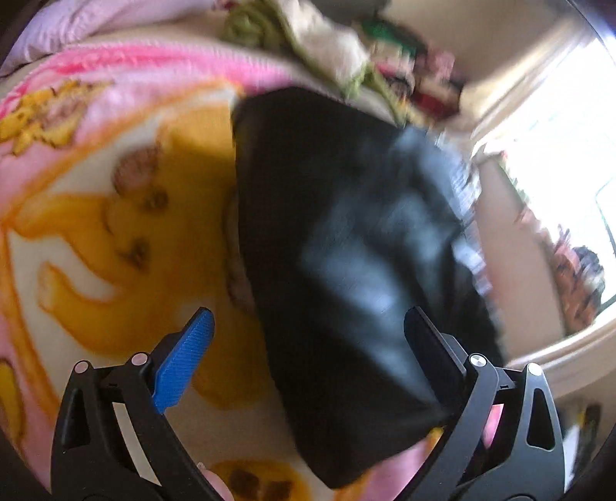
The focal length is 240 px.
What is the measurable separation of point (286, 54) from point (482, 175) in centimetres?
158.4

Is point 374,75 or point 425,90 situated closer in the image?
point 374,75

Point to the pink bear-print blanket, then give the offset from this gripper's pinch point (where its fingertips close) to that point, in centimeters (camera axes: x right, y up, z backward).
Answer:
[116,216], offset (-15.6, 5.9, -1.6)

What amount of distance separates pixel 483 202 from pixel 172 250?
1.81 metres

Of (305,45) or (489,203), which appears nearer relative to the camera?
(305,45)

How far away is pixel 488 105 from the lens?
1116 mm

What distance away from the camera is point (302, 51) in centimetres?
52.0

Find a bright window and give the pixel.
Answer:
(558, 154)

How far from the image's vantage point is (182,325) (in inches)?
5.61

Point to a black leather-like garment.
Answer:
[339,239]

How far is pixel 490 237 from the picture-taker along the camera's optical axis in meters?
1.23

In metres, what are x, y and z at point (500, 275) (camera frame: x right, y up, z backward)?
(1.203, -0.188, -1.110)

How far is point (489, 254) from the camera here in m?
1.22

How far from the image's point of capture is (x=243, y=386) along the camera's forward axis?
0.14 metres

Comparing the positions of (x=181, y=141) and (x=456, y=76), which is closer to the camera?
(x=181, y=141)

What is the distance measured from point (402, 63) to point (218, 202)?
1.51 metres

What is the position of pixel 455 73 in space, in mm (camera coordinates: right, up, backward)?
(1051, 1221, -1100)

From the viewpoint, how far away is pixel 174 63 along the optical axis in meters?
0.28

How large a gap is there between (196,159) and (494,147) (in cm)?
191.7

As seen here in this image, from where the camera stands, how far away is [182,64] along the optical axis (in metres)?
0.28
